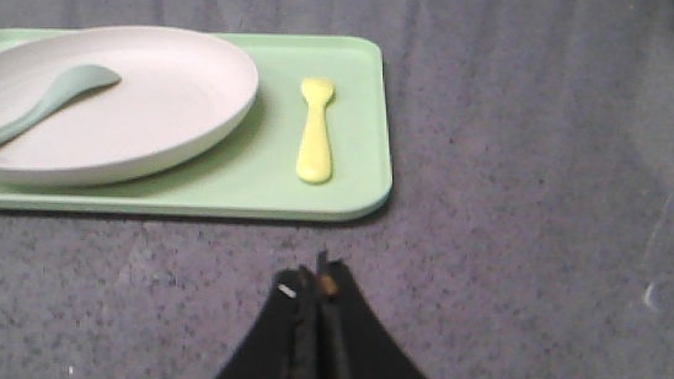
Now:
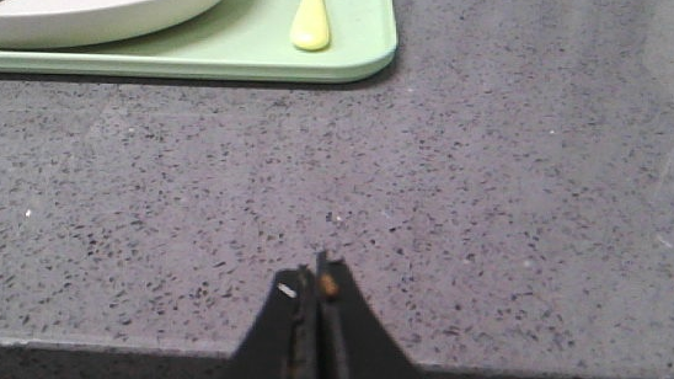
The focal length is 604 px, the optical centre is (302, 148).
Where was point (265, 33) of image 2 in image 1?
[273, 161]
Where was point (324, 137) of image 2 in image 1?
hidden
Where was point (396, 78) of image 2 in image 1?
[392, 213]
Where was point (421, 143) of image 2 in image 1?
[413, 290]
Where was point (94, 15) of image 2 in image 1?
[122, 161]
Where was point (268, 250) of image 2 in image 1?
out of view
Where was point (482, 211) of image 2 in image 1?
[465, 369]
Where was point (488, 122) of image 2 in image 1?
[473, 266]
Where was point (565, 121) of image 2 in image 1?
[541, 265]
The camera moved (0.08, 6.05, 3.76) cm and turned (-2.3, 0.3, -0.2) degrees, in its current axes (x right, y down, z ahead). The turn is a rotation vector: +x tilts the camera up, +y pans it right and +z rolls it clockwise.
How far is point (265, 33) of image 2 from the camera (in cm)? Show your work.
Same point in image 1: (273, 161)
Lens distortion: small
With the camera's turn undone = (273, 161) rotated by (2.3, -0.3, 0.2) degrees = (270, 137)
Parallax in y = 137 - 33 = 104 px
Pixels from centre = 137 - 148 = -11 px
Depth = (focal length * move down - pixels from centre * move ahead) / parallax = (604 * 6.05 - (-11) * 3.76) / 104 = (3654.2 - (-41.36)) / 104 = 3695.56 / 104 = 35.5 cm
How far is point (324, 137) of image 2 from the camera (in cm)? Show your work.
Same point in image 1: hidden, so can't triangulate
Depth by eye: about 26.8 cm
